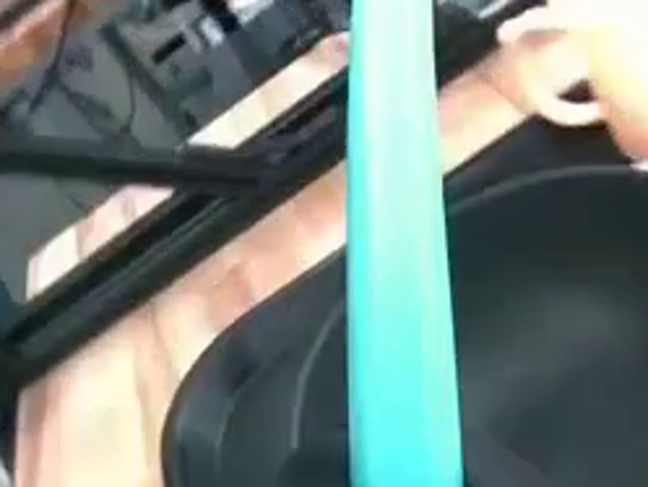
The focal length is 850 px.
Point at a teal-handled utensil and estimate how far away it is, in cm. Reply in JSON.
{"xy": [396, 308], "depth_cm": 9.0}
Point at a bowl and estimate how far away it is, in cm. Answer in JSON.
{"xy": [599, 334], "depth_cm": 29.3}
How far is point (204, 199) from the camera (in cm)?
57.3
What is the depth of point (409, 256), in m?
0.091
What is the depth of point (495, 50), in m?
0.530
